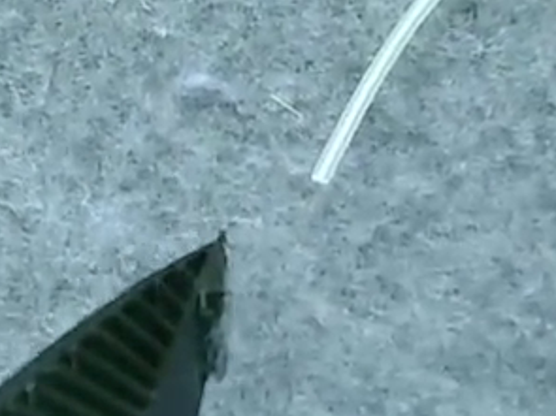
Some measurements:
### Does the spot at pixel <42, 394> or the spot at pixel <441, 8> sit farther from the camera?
Looks like the spot at pixel <441, 8>.

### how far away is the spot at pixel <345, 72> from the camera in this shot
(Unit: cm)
About 14.4 cm.

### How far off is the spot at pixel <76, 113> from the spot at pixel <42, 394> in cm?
I'd say 6.6 cm.

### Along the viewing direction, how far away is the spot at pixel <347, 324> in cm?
Around 14.9 cm.

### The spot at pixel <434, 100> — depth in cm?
Close to 14.2 cm.

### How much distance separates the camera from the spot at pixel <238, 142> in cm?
14.8 cm or so.

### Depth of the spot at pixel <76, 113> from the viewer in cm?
Looks like 15.2 cm.

